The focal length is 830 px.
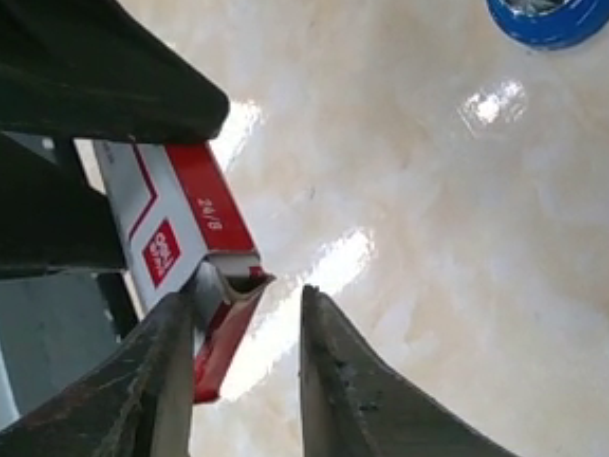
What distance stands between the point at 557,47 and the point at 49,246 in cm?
13.0

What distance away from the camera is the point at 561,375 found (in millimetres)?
211

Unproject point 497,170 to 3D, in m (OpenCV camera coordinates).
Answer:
(0.052, -0.016, 0.224)

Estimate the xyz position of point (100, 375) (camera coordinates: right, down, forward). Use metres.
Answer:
(-0.025, 0.018, 0.102)

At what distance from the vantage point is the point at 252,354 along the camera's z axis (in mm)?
307

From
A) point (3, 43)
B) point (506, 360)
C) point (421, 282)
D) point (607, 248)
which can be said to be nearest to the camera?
point (3, 43)

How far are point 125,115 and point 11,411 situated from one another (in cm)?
36.1

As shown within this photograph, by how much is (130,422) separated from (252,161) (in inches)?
8.70

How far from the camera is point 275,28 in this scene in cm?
29.2

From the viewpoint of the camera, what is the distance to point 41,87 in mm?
139

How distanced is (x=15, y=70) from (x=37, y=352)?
1.081 ft

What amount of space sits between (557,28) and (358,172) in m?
0.083

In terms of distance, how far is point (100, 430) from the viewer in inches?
3.33

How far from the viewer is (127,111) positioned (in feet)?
0.499

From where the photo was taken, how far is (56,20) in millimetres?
154

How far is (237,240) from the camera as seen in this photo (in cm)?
14.8

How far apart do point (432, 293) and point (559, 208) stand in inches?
1.88

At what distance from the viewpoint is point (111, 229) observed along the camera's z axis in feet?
0.624

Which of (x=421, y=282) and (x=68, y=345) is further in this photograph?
(x=68, y=345)

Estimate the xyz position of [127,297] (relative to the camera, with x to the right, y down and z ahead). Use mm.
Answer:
(-81, 31, 379)

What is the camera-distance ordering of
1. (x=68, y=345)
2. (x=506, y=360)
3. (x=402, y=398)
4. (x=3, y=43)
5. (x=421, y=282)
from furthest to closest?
(x=68, y=345) → (x=421, y=282) → (x=506, y=360) → (x=3, y=43) → (x=402, y=398)

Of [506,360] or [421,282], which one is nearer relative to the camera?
[506,360]

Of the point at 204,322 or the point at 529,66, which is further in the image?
the point at 529,66
